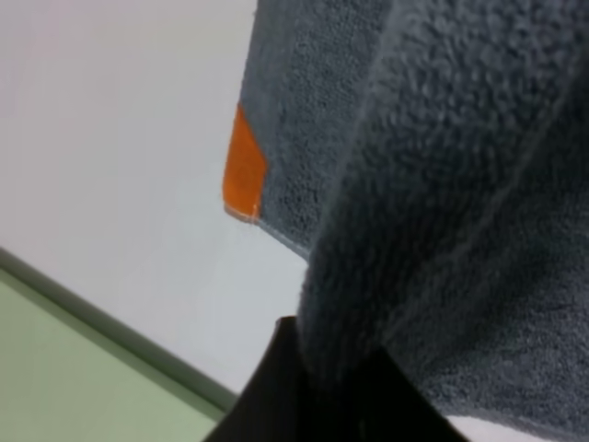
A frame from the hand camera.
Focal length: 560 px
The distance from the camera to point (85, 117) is 278 mm.
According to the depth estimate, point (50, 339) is 348 mm from the camera.
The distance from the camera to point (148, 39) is 244 mm.
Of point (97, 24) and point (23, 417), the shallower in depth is point (97, 24).
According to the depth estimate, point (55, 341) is 346 mm from the camera.
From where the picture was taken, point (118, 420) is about 342 mm away.
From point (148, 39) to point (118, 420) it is 227 mm.
